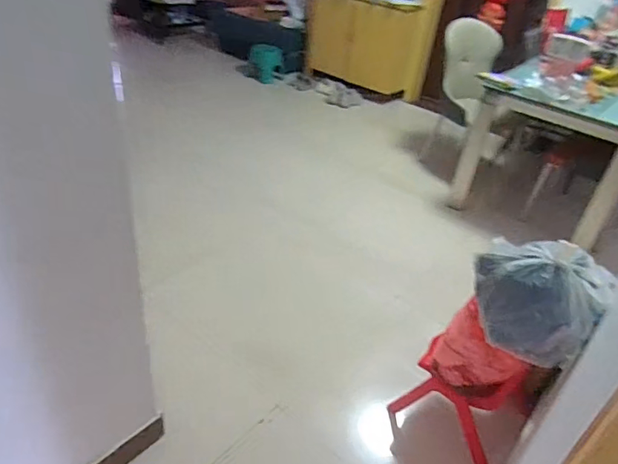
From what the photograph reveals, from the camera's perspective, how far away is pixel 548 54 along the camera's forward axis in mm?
2383

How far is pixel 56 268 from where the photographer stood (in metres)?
1.168

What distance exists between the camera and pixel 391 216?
285.9cm

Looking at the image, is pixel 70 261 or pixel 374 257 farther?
pixel 374 257

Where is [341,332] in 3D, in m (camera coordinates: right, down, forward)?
(0.169, 0.531, 2.576)

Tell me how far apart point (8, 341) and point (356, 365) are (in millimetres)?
1682

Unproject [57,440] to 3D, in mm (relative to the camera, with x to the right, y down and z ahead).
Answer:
(-688, 570, 1309)

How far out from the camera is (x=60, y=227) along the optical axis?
44.23 inches

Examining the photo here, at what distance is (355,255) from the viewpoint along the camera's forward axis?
270.8 cm

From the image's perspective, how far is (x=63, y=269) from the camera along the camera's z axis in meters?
1.180

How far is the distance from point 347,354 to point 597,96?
1821 mm

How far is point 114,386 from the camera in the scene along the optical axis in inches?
54.42

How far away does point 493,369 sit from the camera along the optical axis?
4.511 ft

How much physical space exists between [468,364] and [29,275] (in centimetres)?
119.8

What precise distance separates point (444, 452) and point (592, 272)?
0.715 meters

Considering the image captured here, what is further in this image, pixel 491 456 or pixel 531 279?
pixel 491 456

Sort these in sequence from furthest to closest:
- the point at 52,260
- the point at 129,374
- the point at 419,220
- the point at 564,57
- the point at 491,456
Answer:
1. the point at 419,220
2. the point at 564,57
3. the point at 491,456
4. the point at 129,374
5. the point at 52,260

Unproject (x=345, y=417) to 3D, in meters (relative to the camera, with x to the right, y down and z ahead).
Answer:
(0.178, 0.911, 2.396)

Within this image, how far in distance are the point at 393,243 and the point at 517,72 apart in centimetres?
109.9

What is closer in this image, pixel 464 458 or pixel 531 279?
pixel 531 279

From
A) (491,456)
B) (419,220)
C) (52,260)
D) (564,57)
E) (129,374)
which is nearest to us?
(52,260)

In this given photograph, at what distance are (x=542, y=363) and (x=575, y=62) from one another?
5.306ft

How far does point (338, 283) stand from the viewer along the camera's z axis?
2653 millimetres
